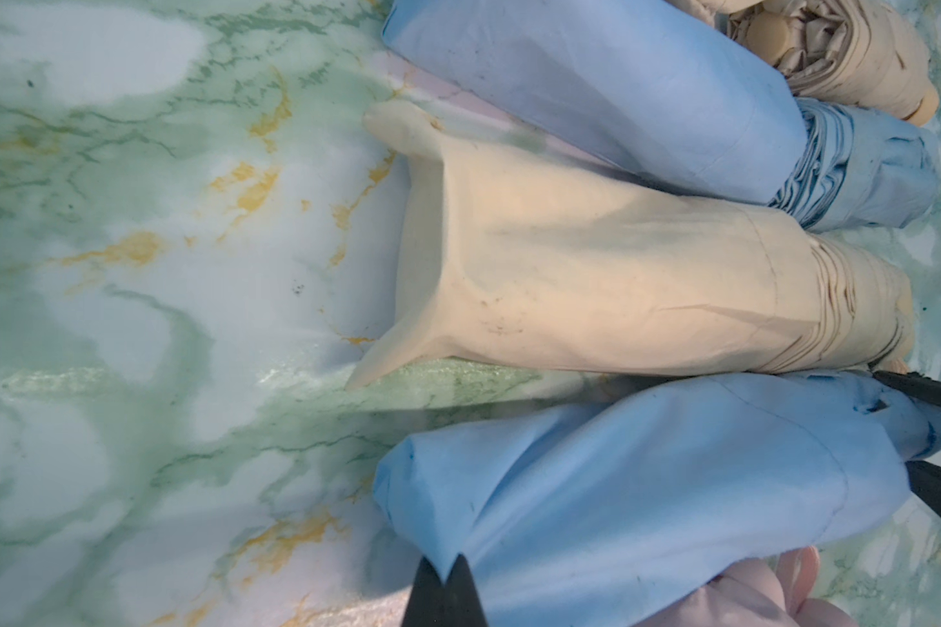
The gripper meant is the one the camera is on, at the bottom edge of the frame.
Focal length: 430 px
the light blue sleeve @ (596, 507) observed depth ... 121 millimetres
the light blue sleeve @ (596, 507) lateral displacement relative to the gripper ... 46 millimetres to the right
